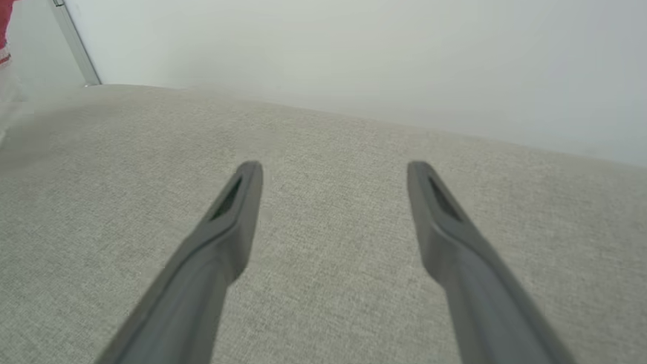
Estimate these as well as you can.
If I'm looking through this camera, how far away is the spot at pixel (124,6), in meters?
about 0.729 m
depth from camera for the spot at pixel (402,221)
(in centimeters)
about 26.4 cm
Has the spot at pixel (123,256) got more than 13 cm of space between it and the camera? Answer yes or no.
yes
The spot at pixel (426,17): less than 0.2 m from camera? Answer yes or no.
no
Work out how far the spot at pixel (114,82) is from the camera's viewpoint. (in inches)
about 35.4 in
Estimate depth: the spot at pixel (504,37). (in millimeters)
about 448 mm
